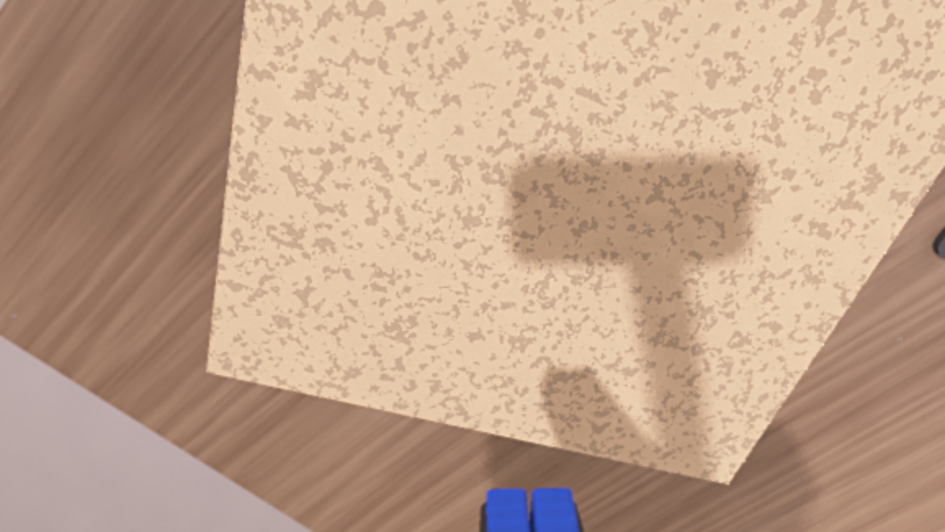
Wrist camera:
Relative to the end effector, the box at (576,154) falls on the right.
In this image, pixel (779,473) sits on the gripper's right.
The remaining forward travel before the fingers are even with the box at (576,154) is 3.3 in.
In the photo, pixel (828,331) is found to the right of the gripper.
